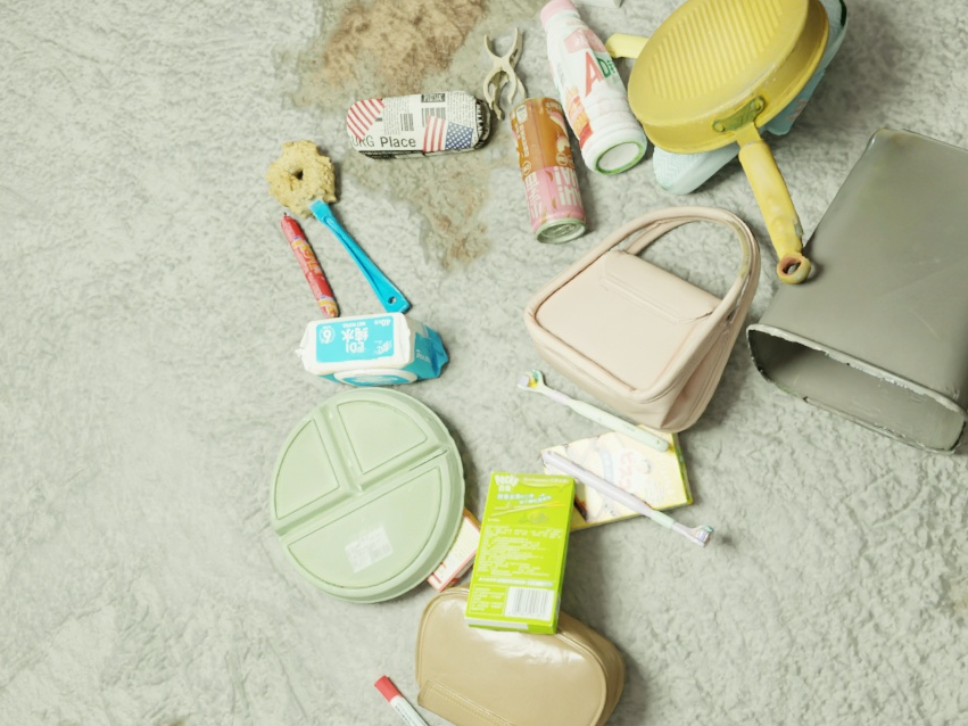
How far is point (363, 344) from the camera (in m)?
1.083
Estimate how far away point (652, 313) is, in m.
0.984
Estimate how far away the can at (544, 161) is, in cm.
110.3
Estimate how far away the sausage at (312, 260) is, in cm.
119.4
